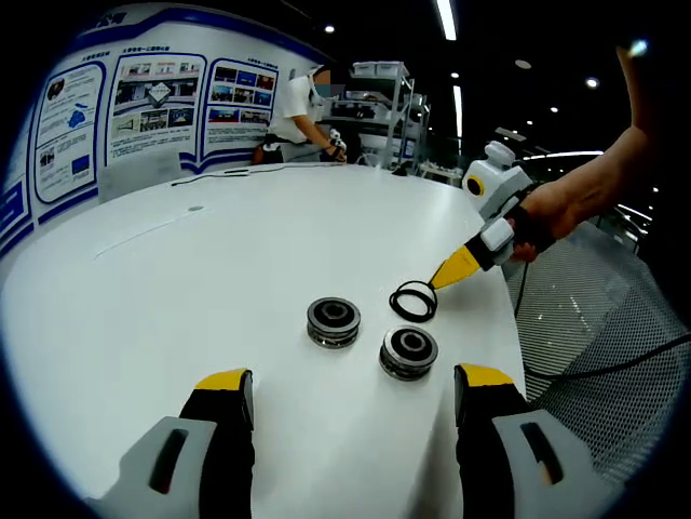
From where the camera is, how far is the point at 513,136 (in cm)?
404.0

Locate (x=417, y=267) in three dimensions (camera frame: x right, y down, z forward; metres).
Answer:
(0.088, 0.002, 0.297)

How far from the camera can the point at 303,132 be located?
129.5 centimetres

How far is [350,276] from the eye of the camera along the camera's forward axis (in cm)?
25.7

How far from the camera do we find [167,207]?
1.345 ft

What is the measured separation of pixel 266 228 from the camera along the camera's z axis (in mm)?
347

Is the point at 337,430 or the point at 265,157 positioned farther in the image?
the point at 265,157

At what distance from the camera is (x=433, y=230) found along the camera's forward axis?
447mm

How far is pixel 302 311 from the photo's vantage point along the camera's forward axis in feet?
0.64

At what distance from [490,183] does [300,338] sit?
248mm

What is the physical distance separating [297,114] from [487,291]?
1.46 meters

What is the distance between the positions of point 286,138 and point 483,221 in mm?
1351

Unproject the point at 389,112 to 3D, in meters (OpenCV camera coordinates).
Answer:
(0.452, -1.818, 2.262)

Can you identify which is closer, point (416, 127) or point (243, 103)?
point (243, 103)

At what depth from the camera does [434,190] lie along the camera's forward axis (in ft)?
3.35

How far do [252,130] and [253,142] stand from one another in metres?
0.15

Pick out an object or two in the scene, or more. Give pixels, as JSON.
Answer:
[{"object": "black rubber ring", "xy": [394, 304]}]

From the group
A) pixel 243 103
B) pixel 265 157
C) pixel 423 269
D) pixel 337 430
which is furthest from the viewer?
pixel 243 103
